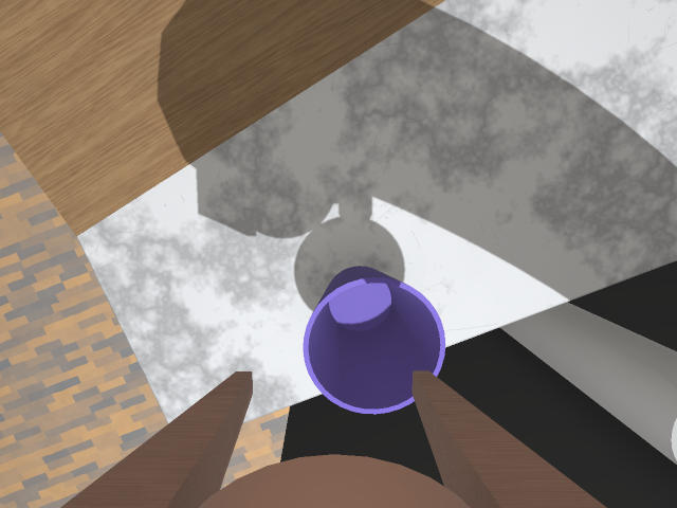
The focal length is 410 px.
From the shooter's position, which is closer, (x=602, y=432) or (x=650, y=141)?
(x=650, y=141)

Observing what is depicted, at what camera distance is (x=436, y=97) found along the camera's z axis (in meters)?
0.308

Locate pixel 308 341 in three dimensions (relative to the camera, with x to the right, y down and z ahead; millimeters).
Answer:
(-17, 49, 227)

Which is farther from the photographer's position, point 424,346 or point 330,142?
point 330,142

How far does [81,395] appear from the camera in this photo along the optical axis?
1300mm

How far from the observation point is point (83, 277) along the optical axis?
1244mm

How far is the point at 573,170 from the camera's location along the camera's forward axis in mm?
320

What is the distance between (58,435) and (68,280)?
0.518 metres

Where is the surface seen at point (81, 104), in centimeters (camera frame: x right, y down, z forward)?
(-19.0, -11.1, 30.1)

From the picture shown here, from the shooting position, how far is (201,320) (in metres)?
0.329

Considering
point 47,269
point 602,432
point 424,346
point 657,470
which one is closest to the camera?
point 424,346

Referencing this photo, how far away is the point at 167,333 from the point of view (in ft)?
1.081

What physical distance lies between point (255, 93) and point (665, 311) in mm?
650

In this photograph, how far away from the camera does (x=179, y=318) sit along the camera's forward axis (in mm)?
328

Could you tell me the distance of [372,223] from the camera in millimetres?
321

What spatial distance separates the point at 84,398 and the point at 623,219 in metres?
1.511

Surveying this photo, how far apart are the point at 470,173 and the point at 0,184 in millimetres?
1414
